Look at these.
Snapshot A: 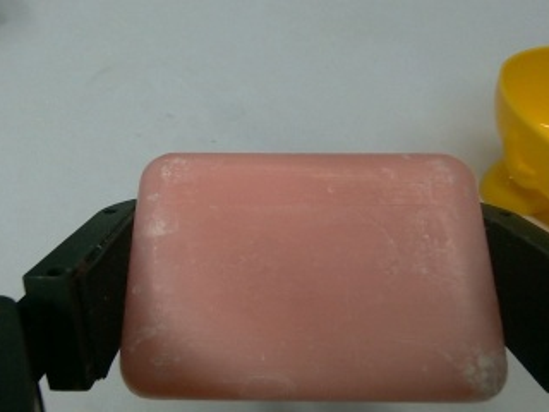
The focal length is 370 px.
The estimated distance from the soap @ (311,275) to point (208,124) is 17.2 cm.
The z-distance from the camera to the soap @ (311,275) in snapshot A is 7.3 cm.
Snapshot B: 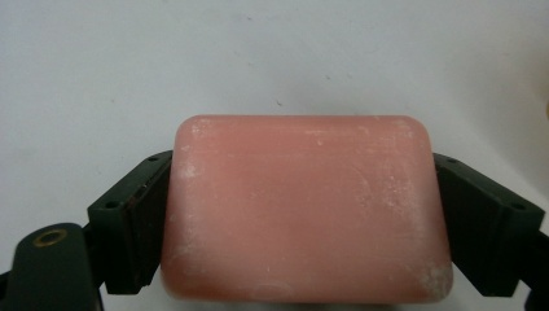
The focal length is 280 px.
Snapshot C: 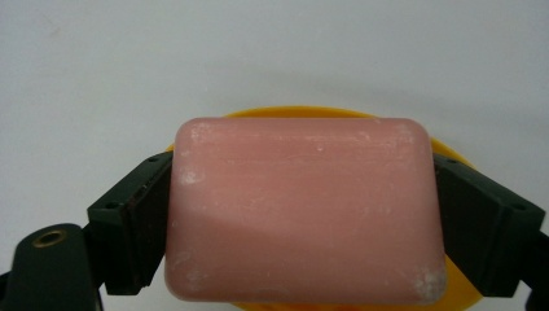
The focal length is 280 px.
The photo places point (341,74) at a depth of 18.0 cm.
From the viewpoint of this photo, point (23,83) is 21.3 cm away.
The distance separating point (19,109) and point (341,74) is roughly 23.1 cm.
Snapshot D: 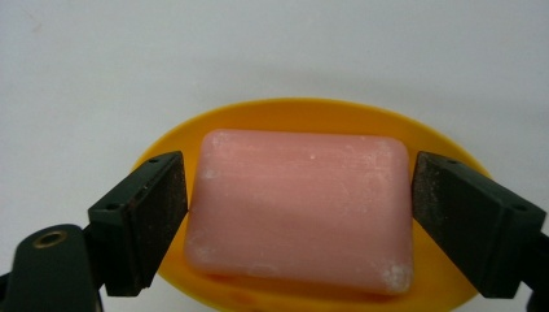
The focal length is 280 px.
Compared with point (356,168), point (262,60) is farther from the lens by 8.8 cm.
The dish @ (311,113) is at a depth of 10.3 cm.
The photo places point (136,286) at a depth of 6.6 cm.
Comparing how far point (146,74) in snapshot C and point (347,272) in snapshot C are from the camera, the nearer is point (347,272) in snapshot C.
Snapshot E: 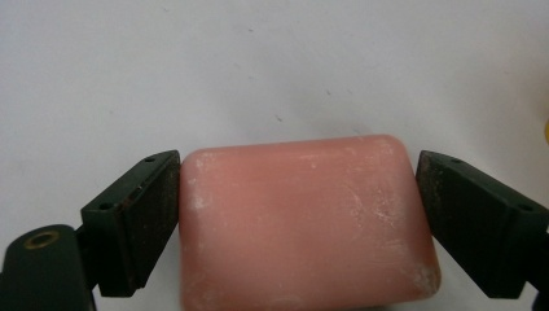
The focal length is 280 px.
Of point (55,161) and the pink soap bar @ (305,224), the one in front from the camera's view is the pink soap bar @ (305,224).
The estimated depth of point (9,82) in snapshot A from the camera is 25.8 cm.
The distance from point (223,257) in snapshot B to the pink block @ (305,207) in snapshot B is 2.4 cm.
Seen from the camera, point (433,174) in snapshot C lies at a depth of 7.9 cm.
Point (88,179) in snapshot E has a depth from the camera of 11.6 cm.
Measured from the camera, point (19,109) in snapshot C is 20.5 cm away.
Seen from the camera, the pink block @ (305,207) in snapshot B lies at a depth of 7.3 cm.
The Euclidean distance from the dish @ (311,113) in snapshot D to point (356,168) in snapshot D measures 2.6 cm.
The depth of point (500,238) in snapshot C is 6.4 cm.
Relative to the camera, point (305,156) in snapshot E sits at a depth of 8.1 cm.
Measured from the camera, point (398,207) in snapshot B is 7.3 cm away.
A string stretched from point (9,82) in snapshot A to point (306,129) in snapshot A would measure 21.3 cm.
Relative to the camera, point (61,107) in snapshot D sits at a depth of 19.1 cm.
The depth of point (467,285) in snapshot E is 10.4 cm.
